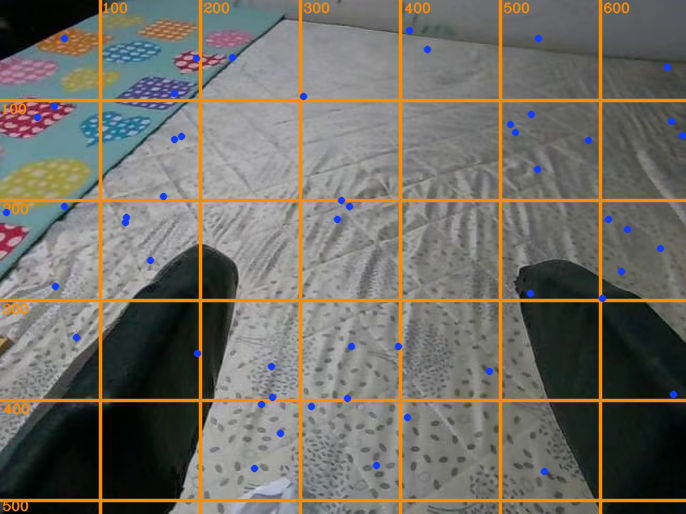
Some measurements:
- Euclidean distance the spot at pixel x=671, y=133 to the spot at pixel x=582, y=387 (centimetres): 109
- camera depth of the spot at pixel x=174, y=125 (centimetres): 85
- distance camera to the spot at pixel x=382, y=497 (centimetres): 39
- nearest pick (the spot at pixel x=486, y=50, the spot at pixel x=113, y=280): spot at pixel x=113, y=280
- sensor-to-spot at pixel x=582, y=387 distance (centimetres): 8
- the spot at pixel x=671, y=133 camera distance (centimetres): 91
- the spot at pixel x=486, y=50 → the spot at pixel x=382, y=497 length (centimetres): 120
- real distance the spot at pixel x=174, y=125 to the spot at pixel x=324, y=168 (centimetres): 33
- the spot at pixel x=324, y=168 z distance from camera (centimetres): 76
